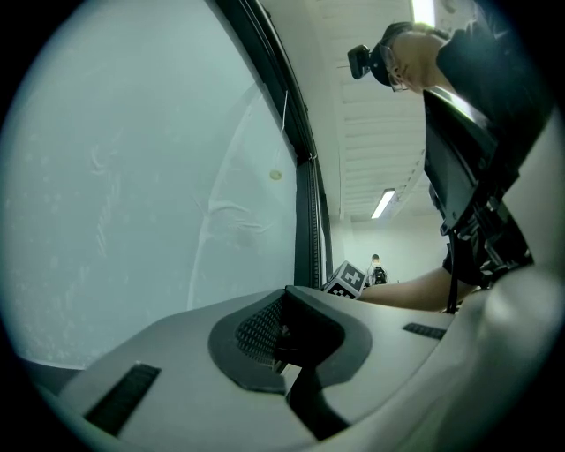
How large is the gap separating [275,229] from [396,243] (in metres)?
4.013

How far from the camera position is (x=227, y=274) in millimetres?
174

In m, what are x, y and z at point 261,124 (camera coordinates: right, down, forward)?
(-0.061, -0.286, 0.318)

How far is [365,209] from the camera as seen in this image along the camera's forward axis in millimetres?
3062

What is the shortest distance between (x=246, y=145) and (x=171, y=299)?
0.287 meters

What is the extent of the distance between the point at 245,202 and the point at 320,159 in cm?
177.5

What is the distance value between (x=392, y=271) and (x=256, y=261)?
12.869 ft

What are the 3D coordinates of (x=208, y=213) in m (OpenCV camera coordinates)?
(-0.096, -0.016, 0.157)

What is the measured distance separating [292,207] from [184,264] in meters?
0.436

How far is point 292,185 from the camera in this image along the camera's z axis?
54.3cm

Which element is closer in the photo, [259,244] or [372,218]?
[259,244]

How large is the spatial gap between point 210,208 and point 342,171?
7.078 feet

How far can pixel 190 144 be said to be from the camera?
0.422ft

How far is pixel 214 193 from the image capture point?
0.548ft

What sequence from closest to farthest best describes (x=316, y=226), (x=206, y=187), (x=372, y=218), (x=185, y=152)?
(x=185, y=152)
(x=206, y=187)
(x=316, y=226)
(x=372, y=218)

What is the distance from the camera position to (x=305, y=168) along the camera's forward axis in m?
0.627

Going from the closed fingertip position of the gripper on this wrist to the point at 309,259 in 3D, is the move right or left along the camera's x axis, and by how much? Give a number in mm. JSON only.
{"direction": "right", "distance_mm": 85}

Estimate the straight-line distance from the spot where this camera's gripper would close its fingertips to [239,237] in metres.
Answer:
0.135

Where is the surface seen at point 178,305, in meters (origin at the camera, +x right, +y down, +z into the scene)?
(-0.105, 0.079, 0.101)

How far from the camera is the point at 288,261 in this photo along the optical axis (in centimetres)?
41.5

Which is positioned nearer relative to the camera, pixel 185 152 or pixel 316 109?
pixel 185 152

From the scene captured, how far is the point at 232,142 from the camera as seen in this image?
206mm

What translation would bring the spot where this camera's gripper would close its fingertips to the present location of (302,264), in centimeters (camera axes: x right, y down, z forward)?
(6.0, 8.6, 35.7)

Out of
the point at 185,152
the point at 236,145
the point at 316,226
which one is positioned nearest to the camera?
the point at 185,152

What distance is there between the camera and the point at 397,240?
2.938m

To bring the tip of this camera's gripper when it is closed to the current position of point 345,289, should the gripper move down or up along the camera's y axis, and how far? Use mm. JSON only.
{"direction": "down", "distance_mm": 75}

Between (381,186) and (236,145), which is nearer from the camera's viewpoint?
(236,145)
